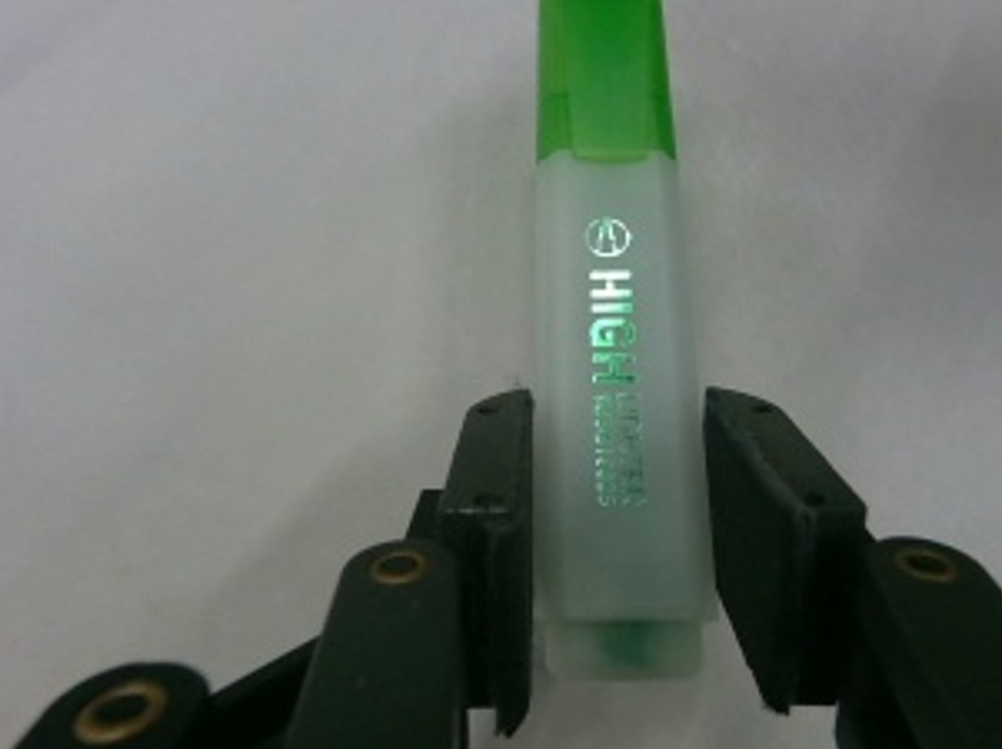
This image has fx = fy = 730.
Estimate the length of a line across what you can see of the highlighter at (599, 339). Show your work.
Actual span ≈ 1.9 cm
Endpoints: (537, 339), (687, 339)
Apparent span = 687 - 537 = 150 px
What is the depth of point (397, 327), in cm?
14.3
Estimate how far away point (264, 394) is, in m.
0.13
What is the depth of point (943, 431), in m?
0.15
